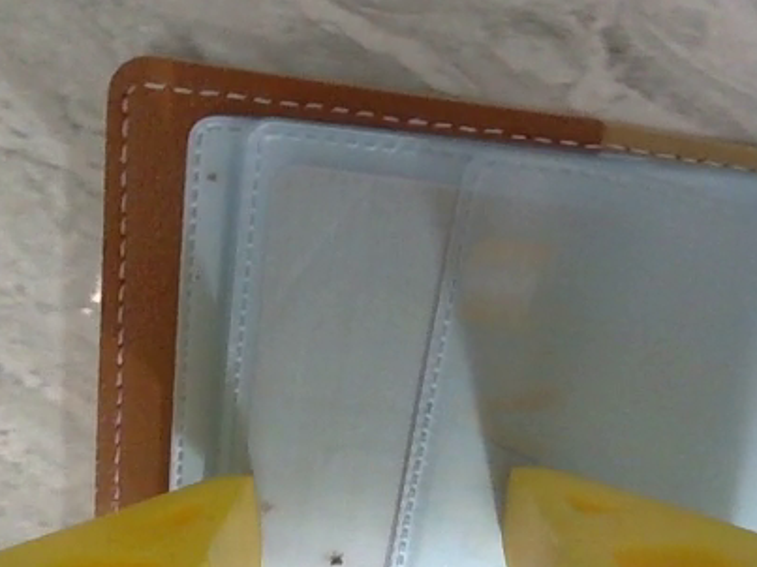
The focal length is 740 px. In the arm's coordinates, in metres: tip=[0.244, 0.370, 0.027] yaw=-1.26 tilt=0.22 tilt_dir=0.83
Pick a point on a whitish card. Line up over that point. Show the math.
Whitish card: pixel (339, 521)
Going straight down, the gripper lands at: (388, 485)
Gap right in the image ≈ -0.007 m
Gap up in the image ≈ -0.005 m
Image right, in the arm's axes = (cos(yaw), sin(yaw)) = (cos(-1.26), sin(-1.26)) = (0.306, -0.952)
Image up, in the arm's axes = (-sin(yaw), cos(yaw)) = (0.952, 0.306)
Move = gap right × image right + gap up × image up = -0.007 × (0.306, -0.952) + (-0.005) × (0.952, 0.306) = (-0.007, 0.005) m
Target = tip + move = (0.244, 0.370) + (-0.007, 0.005) = (0.237, 0.375) m
Length of the move = √((-0.007)² + 0.005²) = 0.009 m
Lined up before moving (within 0.02 m)? 0.009 < 0.02, so yes
